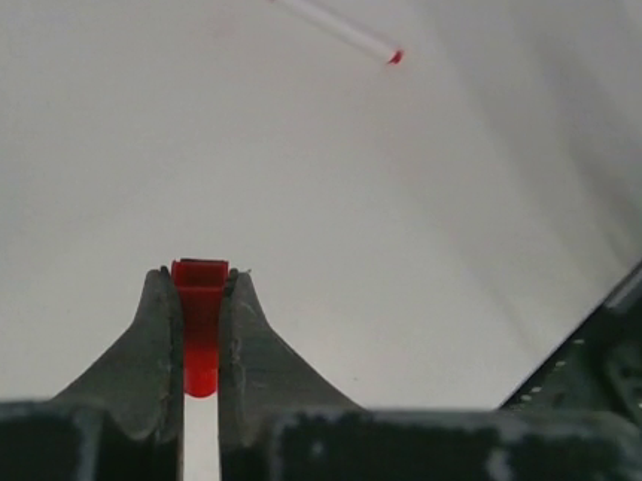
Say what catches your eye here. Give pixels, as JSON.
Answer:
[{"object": "short red cylindrical plastic cap", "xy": [200, 320]}]

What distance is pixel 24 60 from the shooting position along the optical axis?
0.803ft

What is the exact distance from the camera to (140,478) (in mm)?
46

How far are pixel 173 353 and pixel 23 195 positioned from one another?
178mm

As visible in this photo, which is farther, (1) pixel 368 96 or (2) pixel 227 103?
(1) pixel 368 96

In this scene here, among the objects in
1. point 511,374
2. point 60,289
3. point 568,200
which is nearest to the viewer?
point 60,289

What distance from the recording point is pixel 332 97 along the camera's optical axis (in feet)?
1.034

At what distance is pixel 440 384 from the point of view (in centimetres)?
33.0

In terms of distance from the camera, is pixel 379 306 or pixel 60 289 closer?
pixel 60 289

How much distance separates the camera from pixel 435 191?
340mm

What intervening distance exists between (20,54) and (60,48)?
0.017m

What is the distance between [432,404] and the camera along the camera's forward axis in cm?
32.7

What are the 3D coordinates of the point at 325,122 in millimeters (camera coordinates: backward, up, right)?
(-312, 57, 1)

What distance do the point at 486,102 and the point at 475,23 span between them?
44mm

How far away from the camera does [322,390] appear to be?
0.084m

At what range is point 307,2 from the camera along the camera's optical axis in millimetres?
313

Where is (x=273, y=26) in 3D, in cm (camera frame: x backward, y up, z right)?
(-30.3, 10.3, -2.3)

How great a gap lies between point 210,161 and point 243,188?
0.064ft
